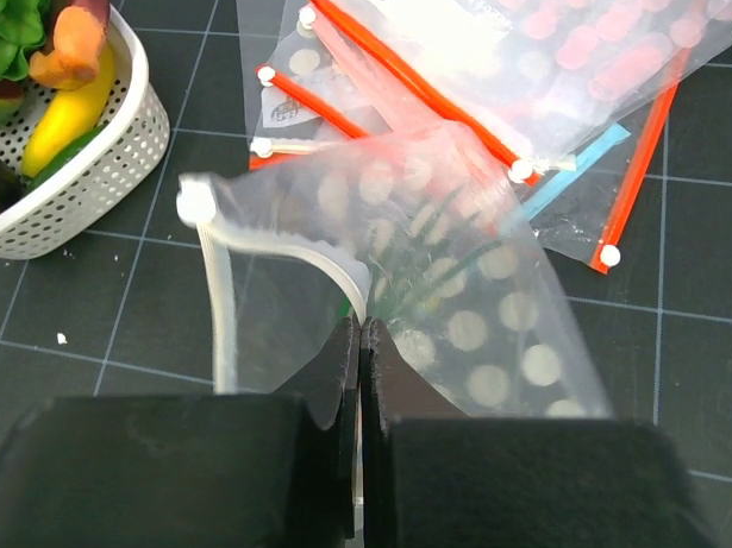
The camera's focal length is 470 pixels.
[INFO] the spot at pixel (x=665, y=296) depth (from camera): 13.3 inches.
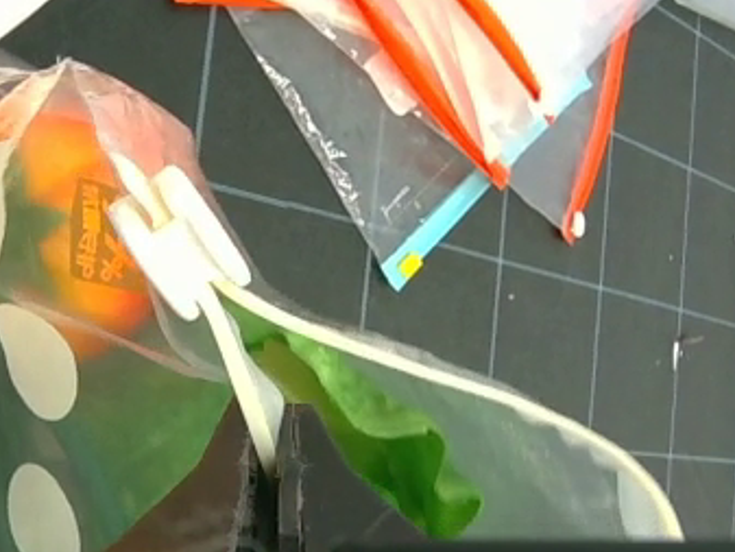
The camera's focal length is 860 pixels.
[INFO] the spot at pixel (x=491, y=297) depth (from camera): 20.3 inches.
